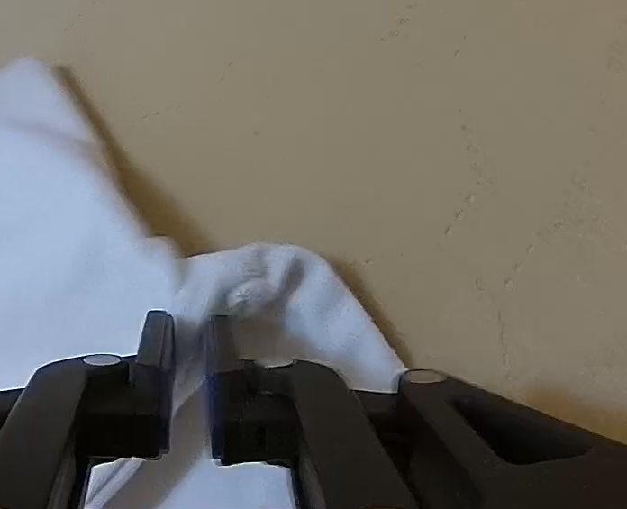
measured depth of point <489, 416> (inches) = 3.6
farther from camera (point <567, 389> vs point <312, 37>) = point <312, 37>
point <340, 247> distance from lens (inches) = 7.3
